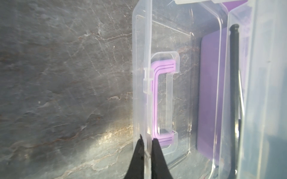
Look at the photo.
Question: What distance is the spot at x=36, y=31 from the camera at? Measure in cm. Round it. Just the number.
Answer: 8

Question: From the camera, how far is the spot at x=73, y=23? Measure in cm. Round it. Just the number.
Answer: 10

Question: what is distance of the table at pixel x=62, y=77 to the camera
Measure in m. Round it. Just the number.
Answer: 0.09

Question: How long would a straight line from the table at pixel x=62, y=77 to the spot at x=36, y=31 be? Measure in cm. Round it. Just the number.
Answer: 4

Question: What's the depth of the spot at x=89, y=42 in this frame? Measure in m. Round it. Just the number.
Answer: 0.10

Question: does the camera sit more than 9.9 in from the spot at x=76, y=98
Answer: No.

